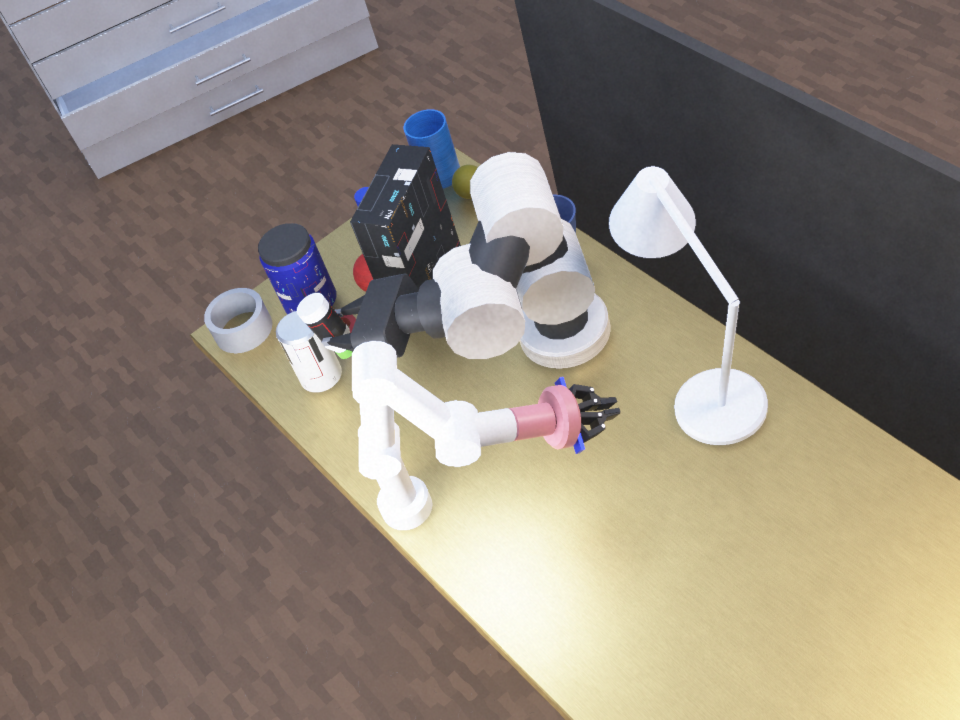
Question: The bottle seen at (323, 320) or the mug seen at (435, 137): which one is farther away from the camera?
Answer: the mug

Question: how far away is the bottle seen at (323, 320) from the mug seen at (435, 137)
Answer: ~47 centimeters

Question: Taking the can seen at (308, 355) as the reference, how far behind it is the spot at pixel (609, 184) in depth?
Answer: ~45 centimeters

Question: nearer the camera? the spot at pixel (133, 572) or the spot at pixel (313, 259)
Answer: the spot at pixel (313, 259)

Question: What depth would a depth sensor at the camera report for the spot at pixel (791, 93)?
Answer: ~172 centimeters

